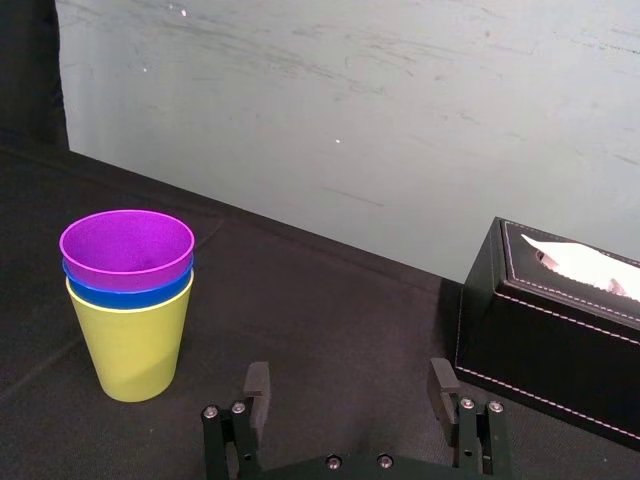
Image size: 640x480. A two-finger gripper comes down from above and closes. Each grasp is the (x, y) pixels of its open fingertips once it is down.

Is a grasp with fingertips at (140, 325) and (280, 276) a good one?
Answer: No

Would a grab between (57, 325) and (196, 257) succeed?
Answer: Yes

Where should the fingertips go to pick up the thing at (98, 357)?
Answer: [[42, 290], [210, 276]]

